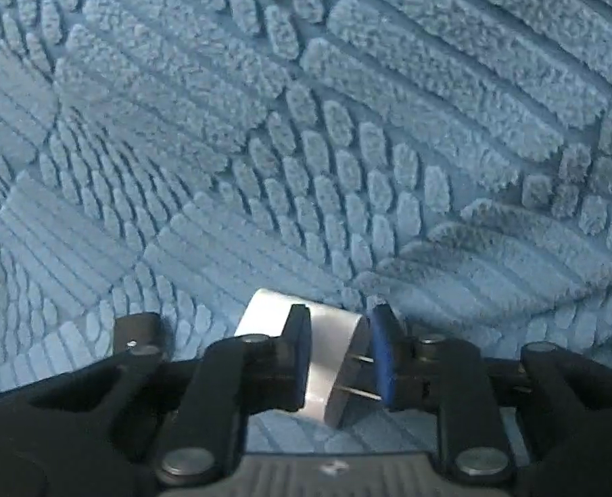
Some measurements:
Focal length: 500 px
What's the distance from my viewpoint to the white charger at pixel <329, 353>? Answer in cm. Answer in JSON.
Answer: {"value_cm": 13.2}
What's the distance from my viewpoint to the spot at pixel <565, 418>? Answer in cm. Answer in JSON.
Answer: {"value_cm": 6.6}
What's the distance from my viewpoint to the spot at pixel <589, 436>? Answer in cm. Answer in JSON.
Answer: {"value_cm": 5.7}
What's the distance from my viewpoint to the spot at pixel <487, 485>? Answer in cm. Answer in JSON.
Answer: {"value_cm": 5.5}
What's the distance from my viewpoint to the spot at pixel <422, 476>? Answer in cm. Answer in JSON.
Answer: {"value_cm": 5.6}
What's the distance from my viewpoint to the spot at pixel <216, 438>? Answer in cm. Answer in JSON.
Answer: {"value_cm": 6.6}
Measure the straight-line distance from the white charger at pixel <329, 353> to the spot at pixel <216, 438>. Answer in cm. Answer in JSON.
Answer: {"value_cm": 6.9}
